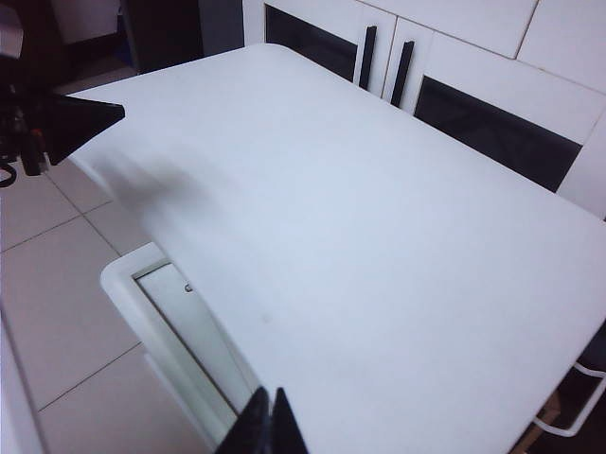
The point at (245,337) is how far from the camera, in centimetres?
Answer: Roughly 38.9 cm.
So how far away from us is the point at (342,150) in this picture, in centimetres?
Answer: Around 61.0 cm.
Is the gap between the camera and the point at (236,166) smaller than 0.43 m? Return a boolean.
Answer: False
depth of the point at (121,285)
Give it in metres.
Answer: Estimated at 0.886 m.
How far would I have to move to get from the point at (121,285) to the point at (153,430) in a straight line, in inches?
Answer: Straight line: 17.2 in.
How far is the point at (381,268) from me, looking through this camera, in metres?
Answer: Around 0.459 m.
